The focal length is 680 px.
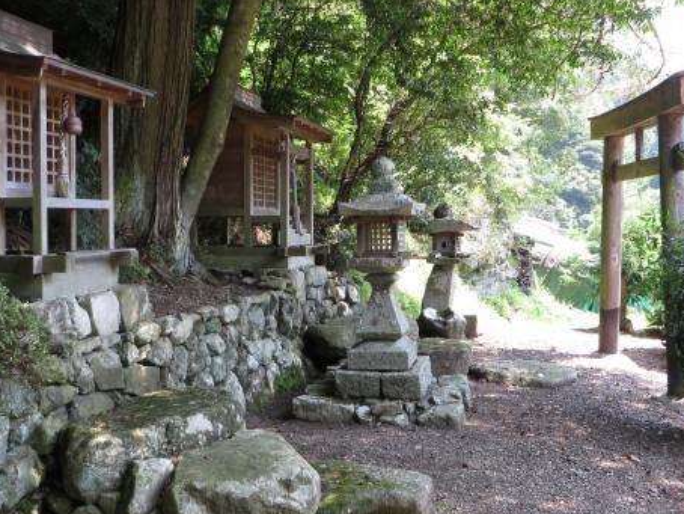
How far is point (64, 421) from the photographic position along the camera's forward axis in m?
4.06

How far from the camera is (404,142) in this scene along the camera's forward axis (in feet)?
39.7

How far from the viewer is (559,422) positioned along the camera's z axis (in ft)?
21.1

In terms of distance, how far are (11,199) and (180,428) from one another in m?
1.74

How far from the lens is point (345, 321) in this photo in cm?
850

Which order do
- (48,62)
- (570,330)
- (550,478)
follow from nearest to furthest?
(48,62)
(550,478)
(570,330)

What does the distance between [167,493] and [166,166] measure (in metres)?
3.57

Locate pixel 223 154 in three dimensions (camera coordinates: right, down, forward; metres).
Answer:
(-1.36, -1.18, 7.66)

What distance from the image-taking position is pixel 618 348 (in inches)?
417

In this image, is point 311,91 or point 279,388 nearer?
point 279,388

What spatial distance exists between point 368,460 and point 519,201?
487 inches

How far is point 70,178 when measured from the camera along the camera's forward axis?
4.51 meters

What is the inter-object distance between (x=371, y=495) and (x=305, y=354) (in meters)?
4.05

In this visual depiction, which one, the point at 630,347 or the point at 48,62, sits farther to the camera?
the point at 630,347

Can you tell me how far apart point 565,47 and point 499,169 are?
201 inches

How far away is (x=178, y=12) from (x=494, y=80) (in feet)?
22.3

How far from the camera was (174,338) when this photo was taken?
542 cm

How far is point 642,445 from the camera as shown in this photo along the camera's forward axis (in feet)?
19.1

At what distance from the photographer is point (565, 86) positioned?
13044 millimetres

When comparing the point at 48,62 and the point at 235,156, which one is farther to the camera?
the point at 235,156

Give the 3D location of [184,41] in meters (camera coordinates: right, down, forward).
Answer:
(-1.51, -2.06, 6.31)

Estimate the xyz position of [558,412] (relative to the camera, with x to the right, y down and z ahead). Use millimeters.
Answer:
(2101, 1507, 6824)

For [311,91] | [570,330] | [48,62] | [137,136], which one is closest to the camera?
[48,62]
